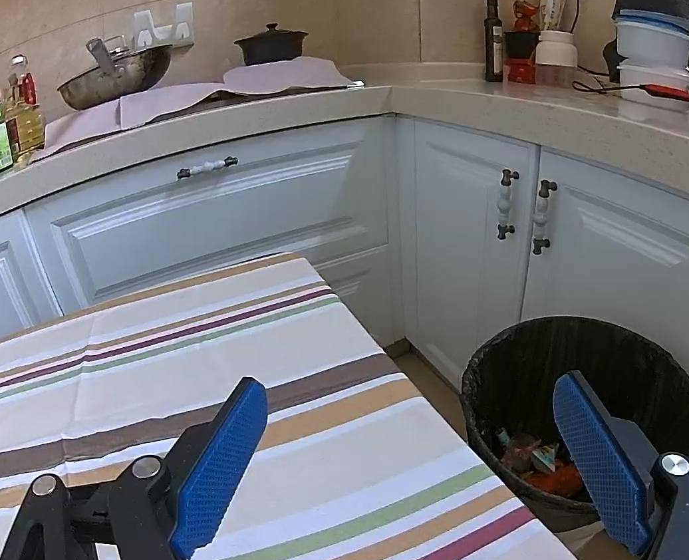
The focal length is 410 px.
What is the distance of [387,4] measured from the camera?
2.977 ft

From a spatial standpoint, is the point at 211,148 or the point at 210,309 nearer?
the point at 210,309

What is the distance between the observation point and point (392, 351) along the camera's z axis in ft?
3.83

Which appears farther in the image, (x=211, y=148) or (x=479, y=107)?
(x=211, y=148)

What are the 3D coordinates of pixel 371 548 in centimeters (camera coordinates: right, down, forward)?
(0.9, 15.3, 19.7)

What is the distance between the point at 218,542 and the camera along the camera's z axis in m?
0.21

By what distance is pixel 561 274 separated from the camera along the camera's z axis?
55.4 centimetres

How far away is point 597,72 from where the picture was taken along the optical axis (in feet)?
2.68

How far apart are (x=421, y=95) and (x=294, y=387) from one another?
1.997 feet

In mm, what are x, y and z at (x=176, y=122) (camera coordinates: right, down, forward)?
(-312, -276, 654)

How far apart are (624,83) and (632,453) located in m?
0.88

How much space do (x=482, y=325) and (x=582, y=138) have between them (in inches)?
18.02

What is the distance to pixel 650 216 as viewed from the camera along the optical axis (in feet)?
1.26

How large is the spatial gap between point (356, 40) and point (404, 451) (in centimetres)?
121.3

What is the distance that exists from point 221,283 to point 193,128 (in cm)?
35.4

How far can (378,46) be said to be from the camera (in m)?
1.01

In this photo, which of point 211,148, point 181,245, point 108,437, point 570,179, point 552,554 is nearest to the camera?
point 552,554

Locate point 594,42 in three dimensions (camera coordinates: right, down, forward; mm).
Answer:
(635, -638, 791)

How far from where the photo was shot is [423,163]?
0.81 meters

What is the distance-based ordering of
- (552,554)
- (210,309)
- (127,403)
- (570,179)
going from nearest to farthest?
(552,554) < (127,403) < (210,309) < (570,179)

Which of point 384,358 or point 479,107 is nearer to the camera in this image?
point 384,358

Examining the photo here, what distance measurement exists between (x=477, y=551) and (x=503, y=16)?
115.7 centimetres

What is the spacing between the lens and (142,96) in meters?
0.73
